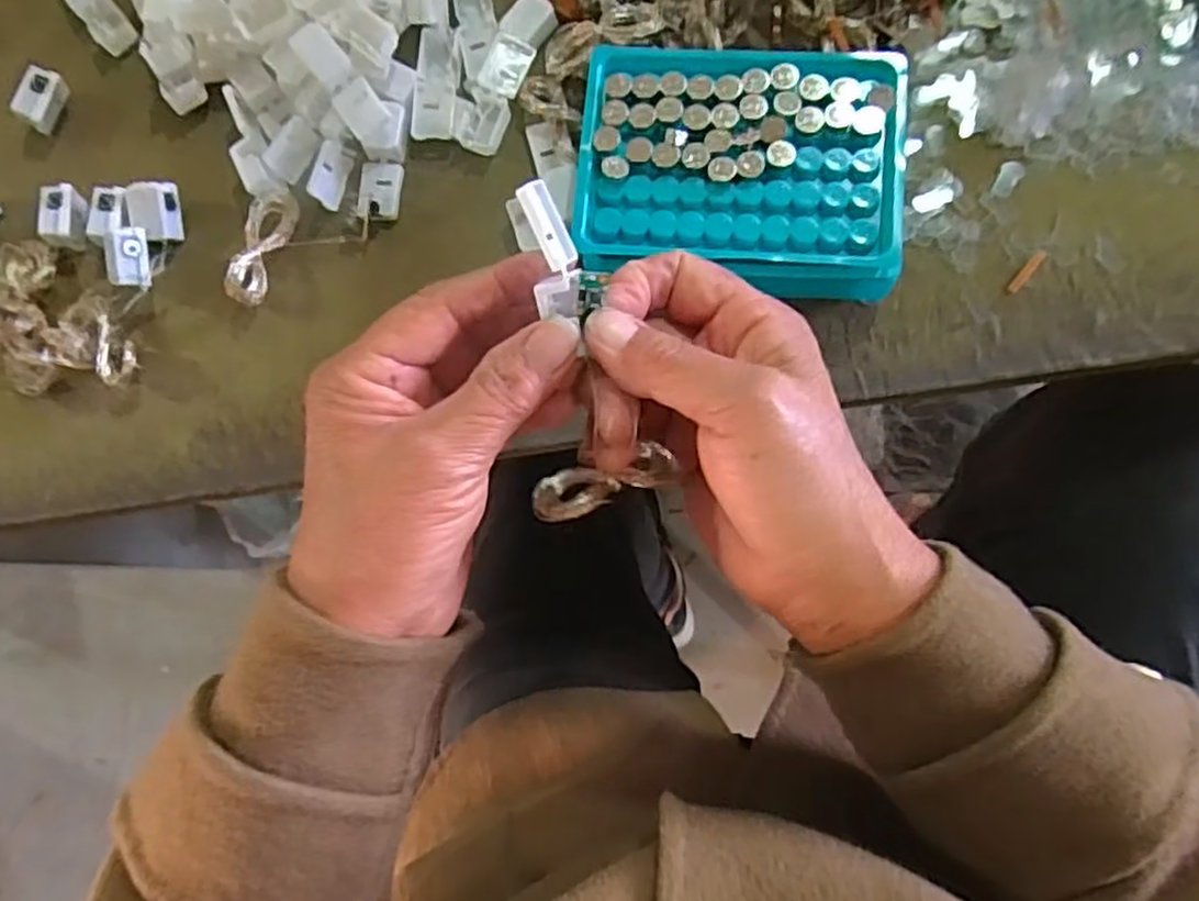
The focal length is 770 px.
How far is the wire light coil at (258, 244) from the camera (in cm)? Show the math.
Edges: (287, 190), (244, 306)
True size: about 5.7 cm
Size in the image = sqrt((287 - 244)^2 + (306 - 190)^2) = 124 px
Depth = focal length * true size / size in the image = 770 * 5.7 / 124 = 35.4 cm
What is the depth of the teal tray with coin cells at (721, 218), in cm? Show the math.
Edges: (575, 173), (905, 173)
True size: about 14.1 cm
Size in the image = 905 - 575 = 330 px
Depth = focal length * true size / size in the image = 770 * 14.1 / 330 = 32.9 cm
